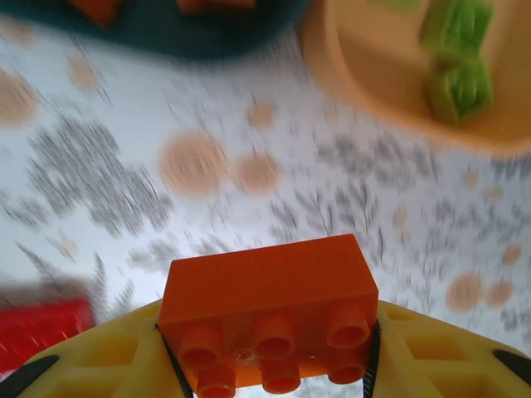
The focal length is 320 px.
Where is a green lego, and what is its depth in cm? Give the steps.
Position in the image: (460, 90)
Opposite edges: (452, 69), (471, 115)
Size in pixels = sqrt((471 - 452)^2 + (115 - 69)^2) = 50 px
Physical size ≈ 3.4 cm
Depth = focal length * physical size / size in pixels = 320 * 3.4 / 50 = 21.8 cm
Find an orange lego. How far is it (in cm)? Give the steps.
Position in the image: (270, 317)
Opposite edges: (164, 336), (377, 304)
Size in pixels = sqrt((377 - 164)^2 + (336 - 304)^2) = 215 px
Physical size ≈ 4.8 cm
Depth = focal length * physical size / size in pixels = 320 * 4.8 / 215 = 7.1 cm
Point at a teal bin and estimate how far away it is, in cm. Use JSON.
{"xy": [150, 25], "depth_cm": 17.8}
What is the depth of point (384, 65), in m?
0.216
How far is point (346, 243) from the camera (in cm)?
8.3
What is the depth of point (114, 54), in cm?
18.0
